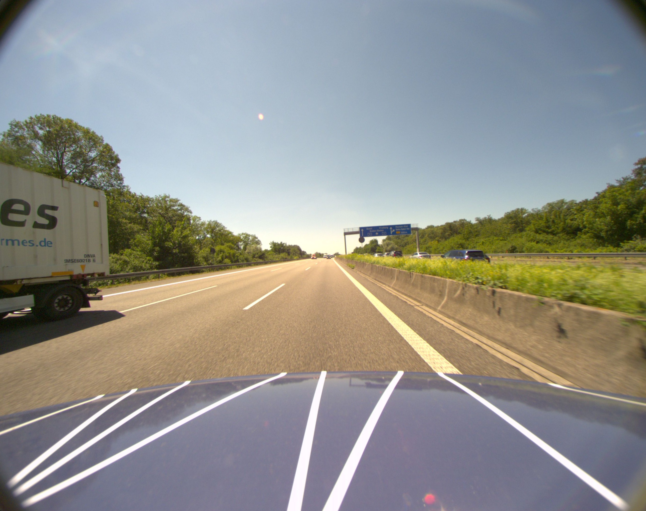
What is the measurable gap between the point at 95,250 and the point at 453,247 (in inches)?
2053

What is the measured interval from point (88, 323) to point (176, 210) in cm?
6649

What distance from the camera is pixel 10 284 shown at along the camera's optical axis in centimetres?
511

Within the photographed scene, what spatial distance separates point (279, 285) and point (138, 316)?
6.97m

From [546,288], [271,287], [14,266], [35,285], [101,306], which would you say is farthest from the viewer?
[271,287]

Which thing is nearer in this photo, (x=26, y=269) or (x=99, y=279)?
(x=26, y=269)

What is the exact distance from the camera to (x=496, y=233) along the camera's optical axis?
4505cm

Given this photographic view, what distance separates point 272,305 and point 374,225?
55.5 metres

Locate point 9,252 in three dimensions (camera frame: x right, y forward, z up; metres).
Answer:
(-7.10, 5.12, 0.12)

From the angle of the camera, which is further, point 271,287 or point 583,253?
point 583,253

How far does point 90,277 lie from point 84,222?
1618mm

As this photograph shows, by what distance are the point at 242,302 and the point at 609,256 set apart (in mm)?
27173

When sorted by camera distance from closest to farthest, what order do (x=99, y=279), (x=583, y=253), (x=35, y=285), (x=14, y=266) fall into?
(x=14, y=266) → (x=35, y=285) → (x=99, y=279) → (x=583, y=253)

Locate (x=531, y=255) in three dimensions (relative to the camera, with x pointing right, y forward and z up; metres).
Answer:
(9.53, 10.44, 0.10)

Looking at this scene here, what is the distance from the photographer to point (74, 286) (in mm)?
6872

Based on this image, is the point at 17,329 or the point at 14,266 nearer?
the point at 14,266

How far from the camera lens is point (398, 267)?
10.2m

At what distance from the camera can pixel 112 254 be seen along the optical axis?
24.7ft

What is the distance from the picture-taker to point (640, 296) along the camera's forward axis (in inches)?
113

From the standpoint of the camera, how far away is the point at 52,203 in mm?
5908

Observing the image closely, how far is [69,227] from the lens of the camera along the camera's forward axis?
6.33m

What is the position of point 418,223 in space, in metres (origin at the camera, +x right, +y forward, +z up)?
(24.75, 59.81, 9.08)

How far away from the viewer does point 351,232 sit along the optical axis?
2394 inches
